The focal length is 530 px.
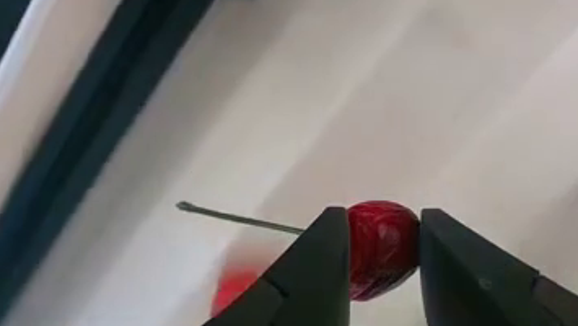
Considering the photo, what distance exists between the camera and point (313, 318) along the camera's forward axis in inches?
2.53

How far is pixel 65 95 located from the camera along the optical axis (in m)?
0.169

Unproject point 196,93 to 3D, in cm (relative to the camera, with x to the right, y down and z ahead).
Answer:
(-3.0, -2.3, 17.8)

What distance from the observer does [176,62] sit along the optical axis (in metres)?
0.173

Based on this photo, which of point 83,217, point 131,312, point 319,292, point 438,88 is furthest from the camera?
point 131,312

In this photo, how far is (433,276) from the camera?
0.302 feet

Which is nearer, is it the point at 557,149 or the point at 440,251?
the point at 440,251

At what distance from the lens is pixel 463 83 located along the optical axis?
170 mm

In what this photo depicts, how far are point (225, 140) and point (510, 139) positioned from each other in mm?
99

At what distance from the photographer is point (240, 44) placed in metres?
0.169

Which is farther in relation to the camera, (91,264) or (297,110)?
(91,264)

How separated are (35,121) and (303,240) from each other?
0.395 ft

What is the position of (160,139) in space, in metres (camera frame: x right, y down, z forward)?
(-0.043, -0.008, 0.187)

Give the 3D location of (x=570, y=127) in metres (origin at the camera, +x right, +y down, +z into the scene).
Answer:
(0.098, -0.012, 0.176)

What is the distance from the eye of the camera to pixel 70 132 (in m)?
0.174

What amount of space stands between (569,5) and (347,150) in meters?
0.086

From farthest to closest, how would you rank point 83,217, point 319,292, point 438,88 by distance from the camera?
point 83,217, point 438,88, point 319,292

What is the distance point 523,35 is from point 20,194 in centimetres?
17.4

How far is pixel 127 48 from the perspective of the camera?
6.19 inches

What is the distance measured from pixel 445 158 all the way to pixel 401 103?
27 mm

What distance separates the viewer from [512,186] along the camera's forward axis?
18.8cm

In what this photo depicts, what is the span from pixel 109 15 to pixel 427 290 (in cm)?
11.7

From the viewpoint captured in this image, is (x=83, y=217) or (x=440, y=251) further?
(x=83, y=217)
